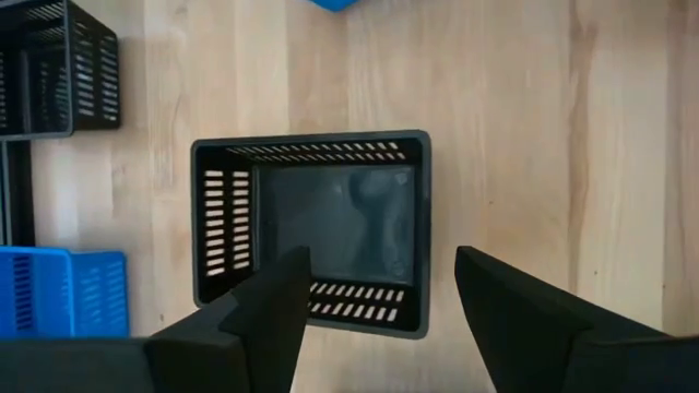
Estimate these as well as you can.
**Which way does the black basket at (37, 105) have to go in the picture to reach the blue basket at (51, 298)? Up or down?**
down

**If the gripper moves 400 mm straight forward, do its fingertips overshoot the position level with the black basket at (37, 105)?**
yes

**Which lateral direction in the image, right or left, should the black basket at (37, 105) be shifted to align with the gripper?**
right

